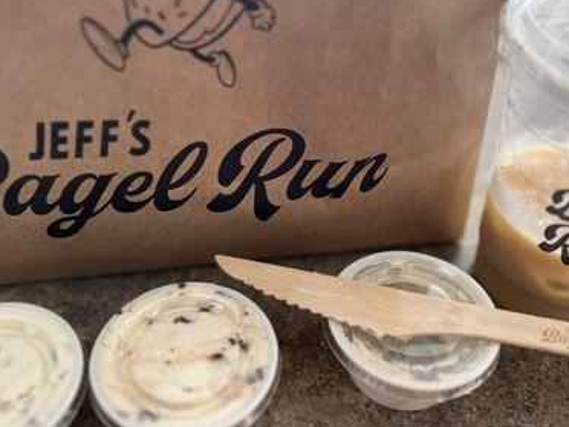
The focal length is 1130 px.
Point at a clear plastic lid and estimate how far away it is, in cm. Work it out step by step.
Position in the image: (421, 352)
Endpoints: (369, 256), (455, 397)
Size in pixels = sqrt((455 - 369)^2 + (397 - 256)^2) = 165 px
Actual size ≈ 6.0 cm
Depth = focal length * actual size / size in pixels = 1130 * 6.0 / 165 = 41.1 cm
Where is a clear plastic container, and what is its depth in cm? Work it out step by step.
Position in the image: (184, 369)
Endpoints: (92, 403), (274, 335)
Size in pixels = sqrt((274 - 92)^2 + (403 - 335)^2) = 194 px
Actual size ≈ 6.8 cm
Depth = focal length * actual size / size in pixels = 1130 * 6.8 / 194 = 39.6 cm
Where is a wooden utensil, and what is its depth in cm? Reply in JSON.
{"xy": [442, 317], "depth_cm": 41.8}
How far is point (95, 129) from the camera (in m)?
0.42
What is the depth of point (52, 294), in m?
0.46
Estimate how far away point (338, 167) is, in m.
0.45
